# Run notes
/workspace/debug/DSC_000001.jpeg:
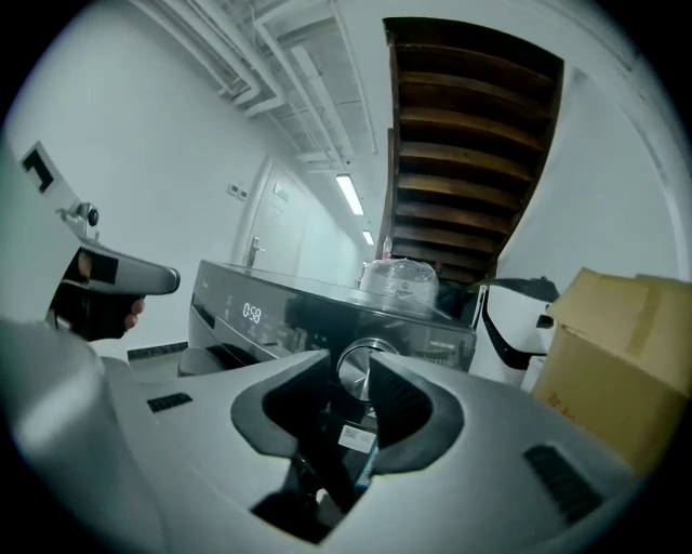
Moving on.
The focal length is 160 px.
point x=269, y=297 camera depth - 21.2 centimetres
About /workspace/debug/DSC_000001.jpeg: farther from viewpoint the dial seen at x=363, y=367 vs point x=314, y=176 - Point x=314, y=176
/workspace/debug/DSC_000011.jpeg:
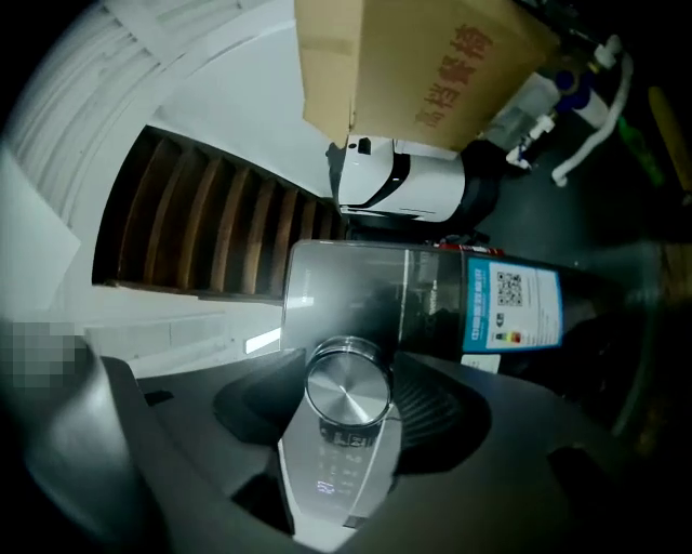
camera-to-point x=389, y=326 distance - 11.1 centimetres
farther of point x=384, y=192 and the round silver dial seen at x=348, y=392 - Point x=384, y=192
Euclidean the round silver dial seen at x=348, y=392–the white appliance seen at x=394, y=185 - 101.3 centimetres
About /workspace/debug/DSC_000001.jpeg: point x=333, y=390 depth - 15.8 centimetres
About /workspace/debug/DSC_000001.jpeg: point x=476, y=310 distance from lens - 95.0 centimetres
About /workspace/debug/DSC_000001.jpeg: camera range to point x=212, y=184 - 102.6 centimetres
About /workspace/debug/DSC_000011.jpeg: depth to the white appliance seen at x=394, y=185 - 86.5 centimetres
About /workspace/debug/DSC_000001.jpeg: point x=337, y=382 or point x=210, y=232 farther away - Point x=210, y=232
